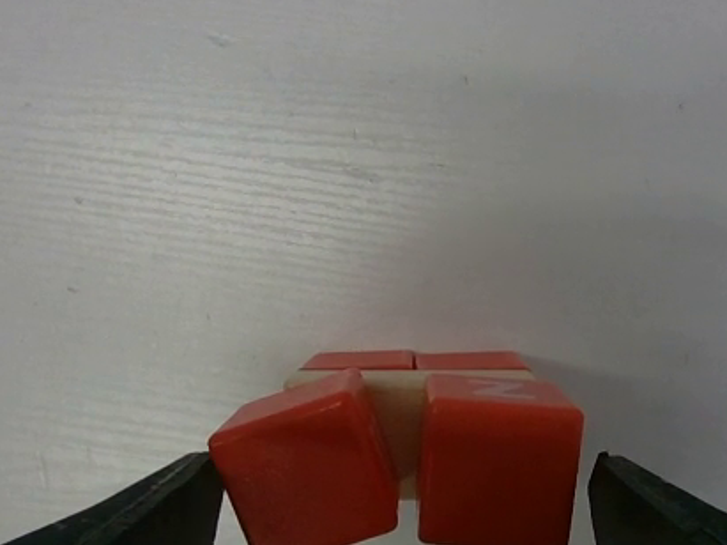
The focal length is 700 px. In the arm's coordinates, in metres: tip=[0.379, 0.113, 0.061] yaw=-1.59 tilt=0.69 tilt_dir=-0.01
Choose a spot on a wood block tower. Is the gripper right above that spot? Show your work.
Wood block tower: pixel (407, 437)
Where the gripper would land: (400, 469)
Gap right in the image ≈ 0.002 m
Gap up in the image ≈ 0.009 m
Image right, in the arm's axes = (cos(yaw), sin(yaw)) = (cos(-1.59), sin(-1.59)) = (-0.019, -1.000)
Image up, in the arm's axes = (-sin(yaw), cos(yaw)) = (1.000, -0.019)
Move = gap right × image right + gap up × image up = 0.002 × (-0.019, -1.000) + 0.009 × (1.000, -0.019) = (0.009, -0.002) m
Target = tip + move = (0.379, 0.113) + (0.009, -0.002) = (0.388, 0.111) m
Length of the move = √(0.009² + (-0.002)²) = 0.009 m
Lined up (within 0.02 m)? 0.009 < 0.02, so yes
